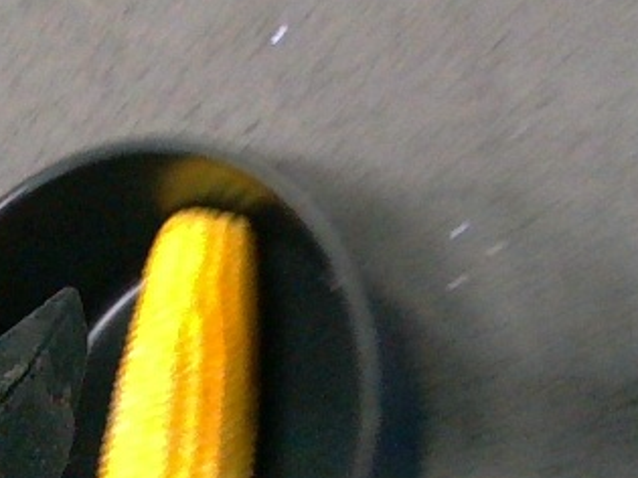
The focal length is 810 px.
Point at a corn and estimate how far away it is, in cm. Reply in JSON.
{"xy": [179, 422], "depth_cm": 27.7}
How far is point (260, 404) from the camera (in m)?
0.314
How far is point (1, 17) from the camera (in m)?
0.481
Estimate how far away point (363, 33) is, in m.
0.399
